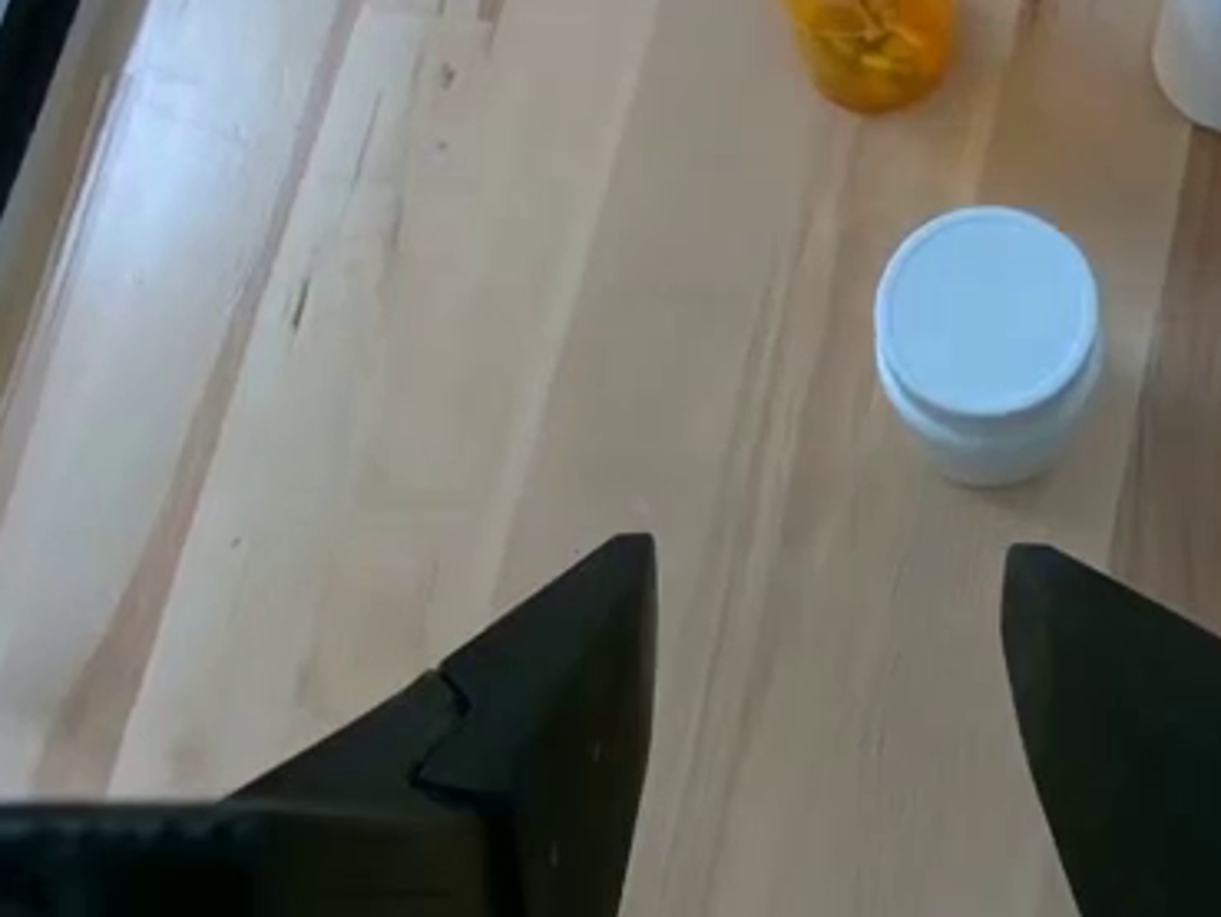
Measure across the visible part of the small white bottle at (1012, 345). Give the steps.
True span ~ 3.5 cm
Endpoints: (875, 345), (1100, 345)
Span in the image = 1100 - 875 = 225 px
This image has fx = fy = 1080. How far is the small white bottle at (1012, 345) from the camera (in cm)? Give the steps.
Depth = focal length * true span / span in the image = 1080 * 3.5 / 225 = 16.8 cm
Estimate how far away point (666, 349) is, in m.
0.260
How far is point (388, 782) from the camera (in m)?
0.062
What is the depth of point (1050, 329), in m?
0.171
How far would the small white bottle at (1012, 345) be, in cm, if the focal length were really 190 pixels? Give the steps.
Depth = focal length * true span / span in the image = 190 * 3.5 / 225 = 3.0 cm
